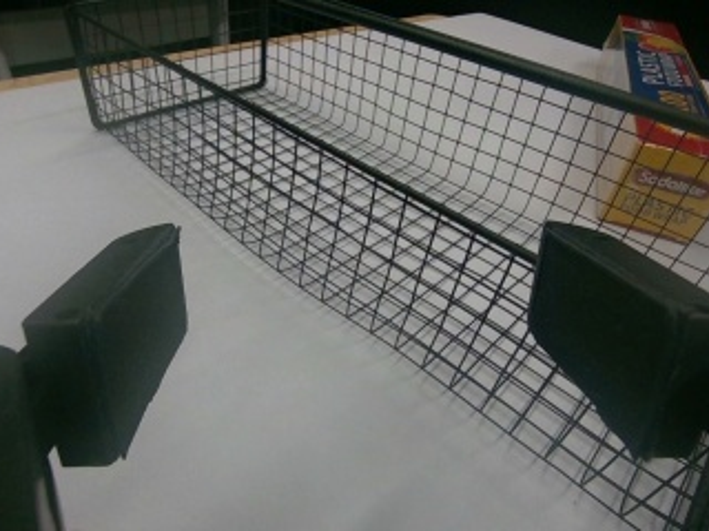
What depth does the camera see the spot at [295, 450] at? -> 16.3 cm
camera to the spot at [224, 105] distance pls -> 36.3 cm
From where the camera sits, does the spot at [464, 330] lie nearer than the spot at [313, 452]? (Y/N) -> N
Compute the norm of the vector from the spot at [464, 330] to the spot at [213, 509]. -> 12.4 cm
